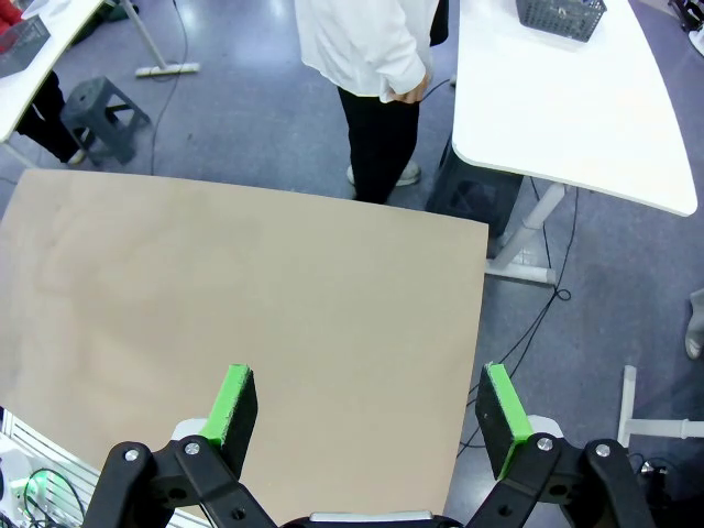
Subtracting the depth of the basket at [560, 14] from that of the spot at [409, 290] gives -5 in.
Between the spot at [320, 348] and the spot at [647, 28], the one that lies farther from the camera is the spot at [647, 28].
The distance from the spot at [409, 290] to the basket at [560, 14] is 32 in.
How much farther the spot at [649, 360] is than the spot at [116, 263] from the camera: 27 in.
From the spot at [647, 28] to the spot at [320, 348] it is 132 in.
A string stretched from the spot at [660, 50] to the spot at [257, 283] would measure 125 in.
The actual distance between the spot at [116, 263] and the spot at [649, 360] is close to 76 in.
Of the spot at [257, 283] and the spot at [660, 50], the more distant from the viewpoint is the spot at [660, 50].
